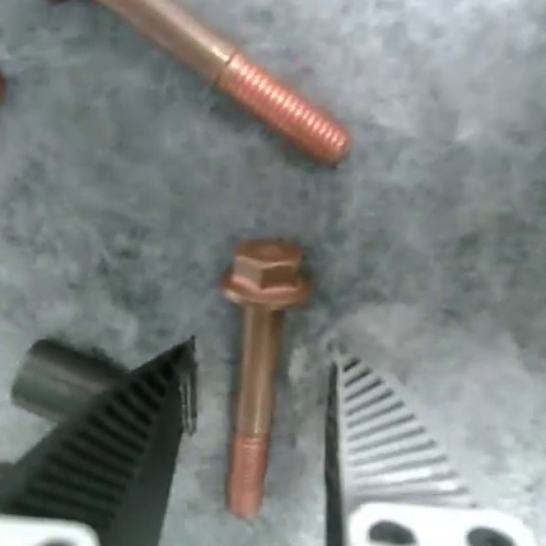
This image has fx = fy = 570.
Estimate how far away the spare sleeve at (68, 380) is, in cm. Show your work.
Real size ~ 1.9 cm
Edge pixels: (53, 421), (80, 351)
Apparent size = sqrt((80 - 53)**2 + (421 - 351)**2) = 75 px
Depth = focal length * real size / apparent size = 570 * 1.9 / 75 = 14.4 cm
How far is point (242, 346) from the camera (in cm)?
13.6
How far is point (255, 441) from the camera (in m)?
0.140
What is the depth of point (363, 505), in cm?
7.9
